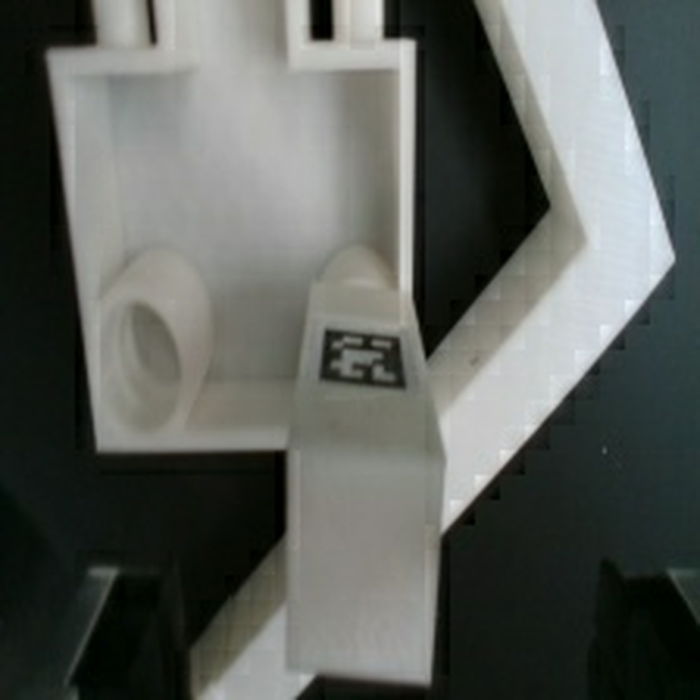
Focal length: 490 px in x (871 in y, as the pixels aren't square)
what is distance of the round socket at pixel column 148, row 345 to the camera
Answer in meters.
0.176
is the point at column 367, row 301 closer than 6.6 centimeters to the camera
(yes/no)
no
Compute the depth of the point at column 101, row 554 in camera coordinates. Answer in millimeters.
201
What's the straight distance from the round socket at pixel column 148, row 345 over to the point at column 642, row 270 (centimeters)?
16.3
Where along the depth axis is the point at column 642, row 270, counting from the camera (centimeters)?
15.0
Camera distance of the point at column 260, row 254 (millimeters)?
177
